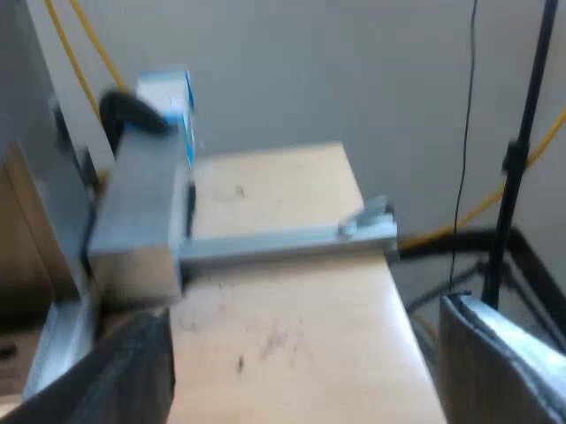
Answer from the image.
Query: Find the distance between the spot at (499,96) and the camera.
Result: 1354 mm
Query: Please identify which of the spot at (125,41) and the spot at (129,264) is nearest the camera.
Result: the spot at (129,264)
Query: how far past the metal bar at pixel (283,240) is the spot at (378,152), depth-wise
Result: 810 mm
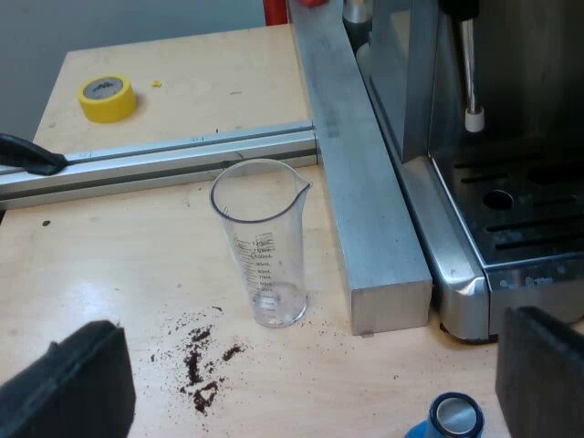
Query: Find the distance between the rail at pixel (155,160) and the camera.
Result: 488 mm
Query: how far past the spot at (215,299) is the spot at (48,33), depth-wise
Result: 393 mm
